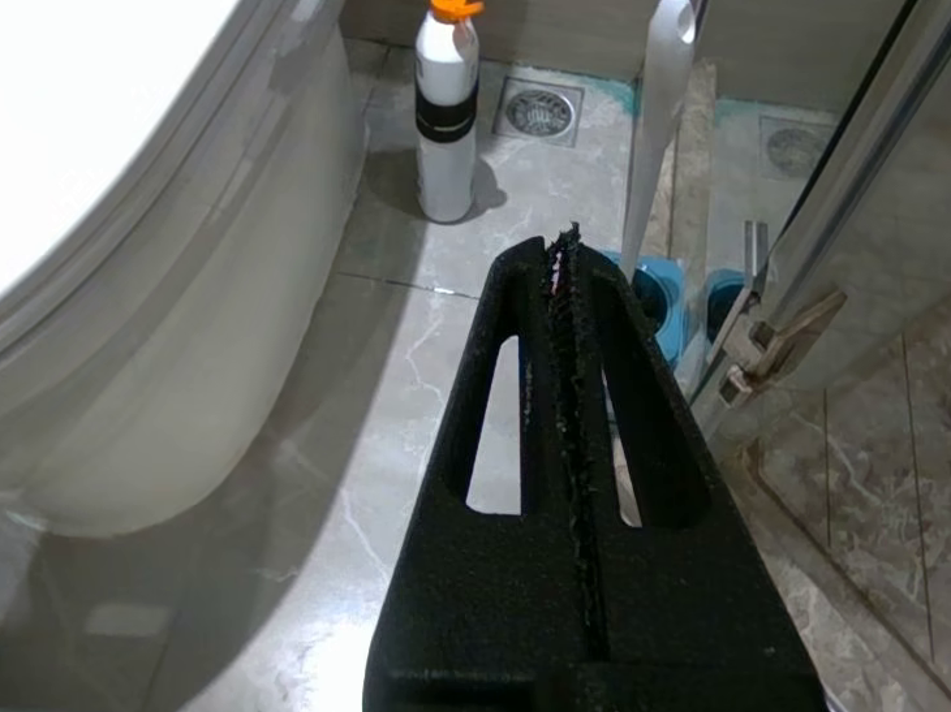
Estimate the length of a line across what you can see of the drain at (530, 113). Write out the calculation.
True size ≈ 7.9 cm
Endpoints: (506, 113), (572, 113)
Size in the image = 572 − 506 = 66 px
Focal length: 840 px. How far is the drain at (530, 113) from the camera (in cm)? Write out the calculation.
Distance = focal length × true size / size in the image = 840 × 7.9 / 66 = 100.5 cm
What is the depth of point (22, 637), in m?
0.680
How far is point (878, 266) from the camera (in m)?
0.426
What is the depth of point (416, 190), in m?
0.922
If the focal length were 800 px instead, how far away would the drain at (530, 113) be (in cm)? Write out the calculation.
Distance = focal length × true size / size in the image = 800 × 7.9 / 66 = 95.8 cm
